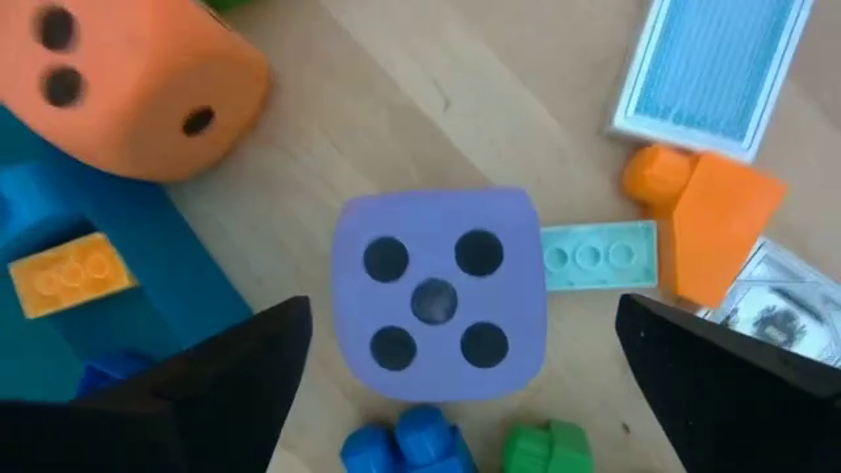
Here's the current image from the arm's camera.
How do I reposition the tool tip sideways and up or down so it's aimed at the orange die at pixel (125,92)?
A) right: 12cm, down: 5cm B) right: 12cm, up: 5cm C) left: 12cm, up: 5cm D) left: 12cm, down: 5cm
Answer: C
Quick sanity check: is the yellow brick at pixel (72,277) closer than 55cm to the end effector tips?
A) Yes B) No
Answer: A
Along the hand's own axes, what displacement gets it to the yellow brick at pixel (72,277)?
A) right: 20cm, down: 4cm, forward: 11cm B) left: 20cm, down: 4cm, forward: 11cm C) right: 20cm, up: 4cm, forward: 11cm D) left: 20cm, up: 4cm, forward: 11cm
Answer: B
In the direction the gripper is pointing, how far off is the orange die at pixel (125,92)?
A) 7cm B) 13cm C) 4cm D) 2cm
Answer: A
